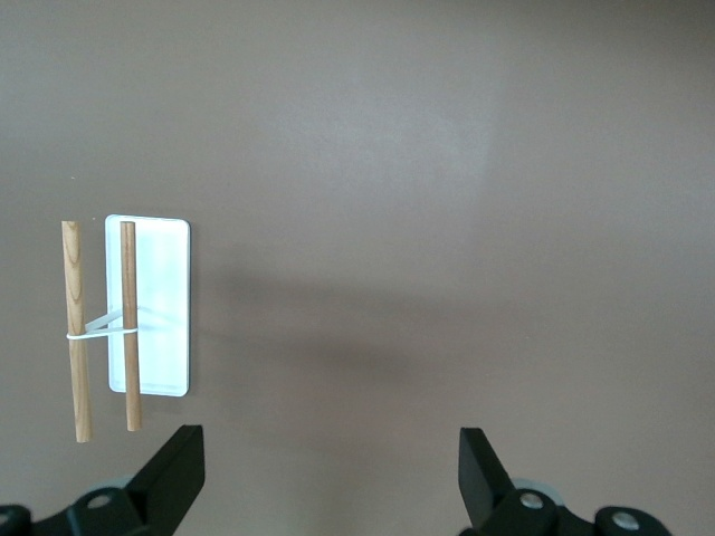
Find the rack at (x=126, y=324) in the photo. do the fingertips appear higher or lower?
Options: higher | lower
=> lower
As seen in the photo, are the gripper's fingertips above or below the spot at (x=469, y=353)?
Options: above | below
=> below
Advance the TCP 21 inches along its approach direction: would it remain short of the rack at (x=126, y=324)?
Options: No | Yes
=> No
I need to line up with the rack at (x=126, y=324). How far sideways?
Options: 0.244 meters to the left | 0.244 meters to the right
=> 0.244 meters to the left
